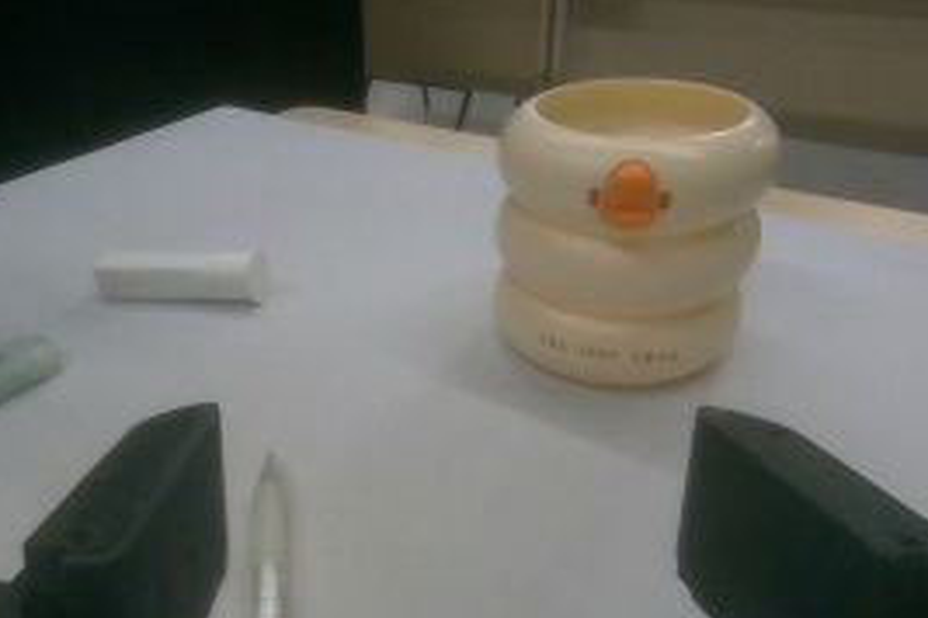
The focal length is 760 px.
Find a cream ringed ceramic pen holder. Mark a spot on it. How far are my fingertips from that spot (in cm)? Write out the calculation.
Where the fingertips would meet: at (444, 446), depth ≈ 11.2 cm
Cream ringed ceramic pen holder: at (637, 157), depth ≈ 25.2 cm
Ahead = object depth - fingertip depth = 25.2 - 11.2 = 14.0 cm
Right of the fingertips ≈ 7.6 cm
Down from the fingertips ≈ -8.8 cm
Total distance = √(ahead² + right² + down²) = √(14.0² + 7.6² + (-8.8)²) = 18.2 cm
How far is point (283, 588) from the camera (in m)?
0.23
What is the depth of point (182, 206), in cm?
49.4
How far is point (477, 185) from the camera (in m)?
0.50
